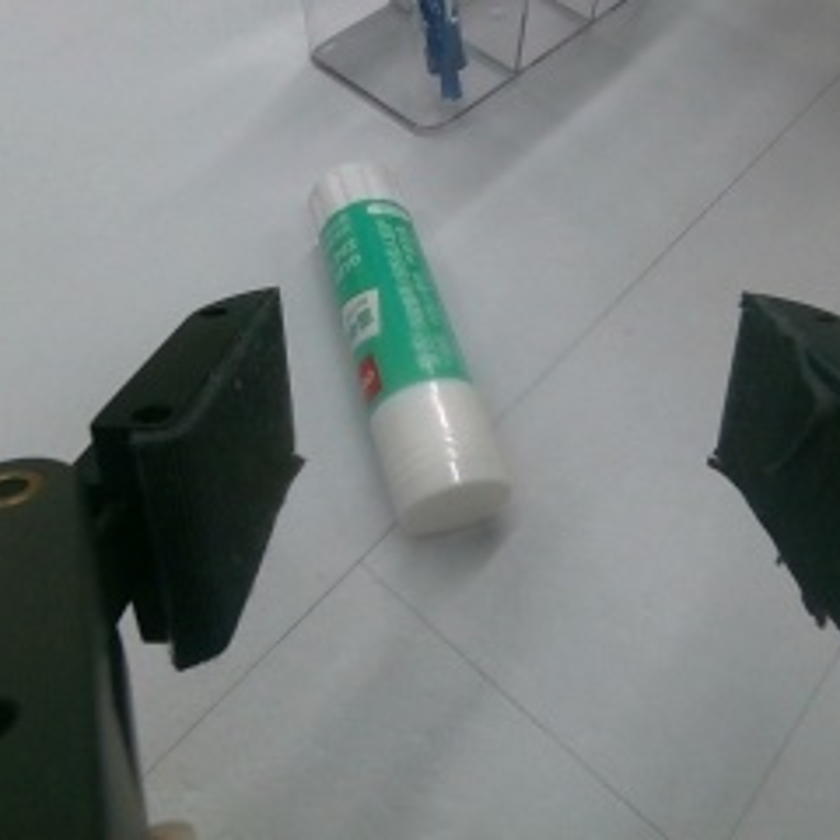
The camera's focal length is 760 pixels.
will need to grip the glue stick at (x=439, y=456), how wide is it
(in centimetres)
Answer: 2 centimetres
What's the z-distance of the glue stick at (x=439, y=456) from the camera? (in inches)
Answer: 6 inches
